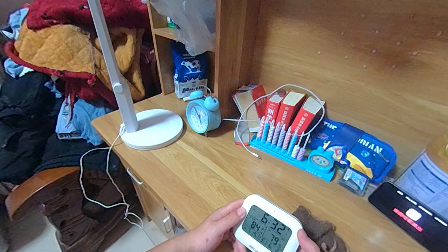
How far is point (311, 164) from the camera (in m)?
0.528
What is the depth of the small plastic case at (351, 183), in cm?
49.4
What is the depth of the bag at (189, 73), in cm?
78.1
